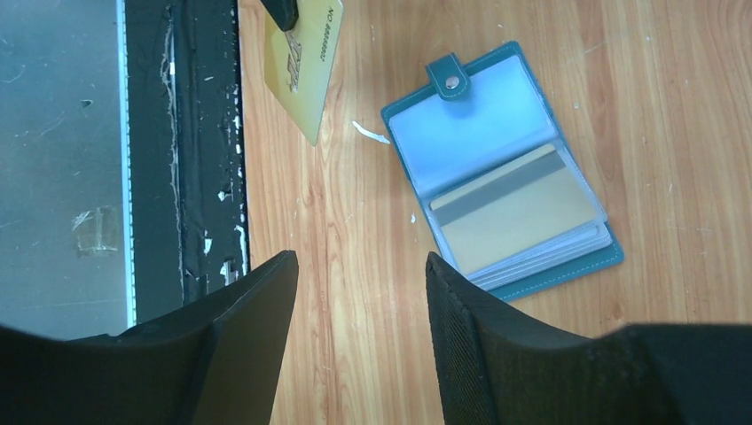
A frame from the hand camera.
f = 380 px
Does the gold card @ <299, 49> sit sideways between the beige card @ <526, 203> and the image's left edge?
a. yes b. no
a

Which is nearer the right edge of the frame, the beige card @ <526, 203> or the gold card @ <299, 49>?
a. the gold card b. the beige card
b

